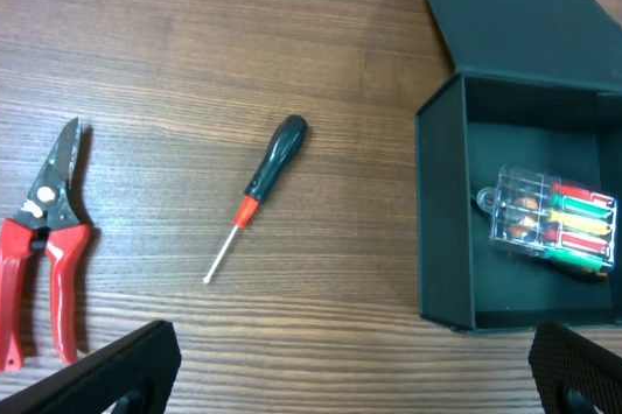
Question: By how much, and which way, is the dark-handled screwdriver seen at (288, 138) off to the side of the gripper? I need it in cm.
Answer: left 5.3cm

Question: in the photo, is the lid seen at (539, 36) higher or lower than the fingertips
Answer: higher

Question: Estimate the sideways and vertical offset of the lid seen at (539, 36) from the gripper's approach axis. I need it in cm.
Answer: right 15.2cm, then up 6.0cm

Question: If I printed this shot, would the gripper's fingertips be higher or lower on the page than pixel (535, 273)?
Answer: lower

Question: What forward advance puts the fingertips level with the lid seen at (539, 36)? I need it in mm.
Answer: 273mm

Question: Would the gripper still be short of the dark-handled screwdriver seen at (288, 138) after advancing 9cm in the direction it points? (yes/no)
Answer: yes

